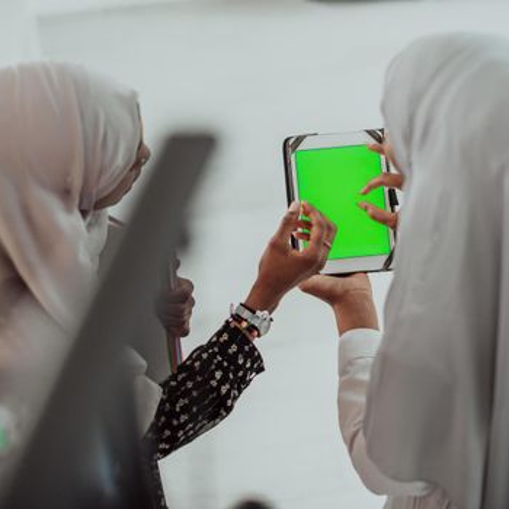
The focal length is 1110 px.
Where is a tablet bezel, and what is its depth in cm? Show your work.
Location: (294, 192)
Edges: (319, 134), (370, 271)
Size in pixels = √((370 − 319)² + (271 − 134)²) = 146 px
Real size ≈ 26.3 cm
Distance from the camera = focal length × real size ÷ size in pixels = 1110 × 26.3 ÷ 146 = 200.0 cm
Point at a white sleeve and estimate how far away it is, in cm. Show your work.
Location: (355, 410)
Edges: (346, 332), (381, 493)
Size in pixels = √((381 − 346)² + (493 − 332)²) = 165 px
Real size ≈ 25.2 cm
Distance from the camera = focal length × real size ÷ size in pixels = 1110 × 25.2 ÷ 165 = 169.5 cm
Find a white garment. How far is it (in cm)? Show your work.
Location: (18, 208)
Edges: (3, 365), (35, 63)
Size in pixels = √((35 − 3)² + (365 − 63)²) = 304 px
Real size ≈ 42.0 cm
Distance from the camera = focal length × real size ÷ size in pixels = 1110 × 42.0 ÷ 304 = 153.4 cm
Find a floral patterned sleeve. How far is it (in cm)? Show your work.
Location: (202, 390)
Edges: (151, 451), (247, 338)
Size in pixels = √((247 − 151)² + (451 − 338)²) = 148 px
Real size ≈ 23.6 cm
Distance from the camera = focal length × real size ÷ size in pixels = 1110 × 23.6 ÷ 148 = 177.0 cm
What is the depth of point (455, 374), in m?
1.464
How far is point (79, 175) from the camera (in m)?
1.551
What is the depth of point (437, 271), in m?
1.436
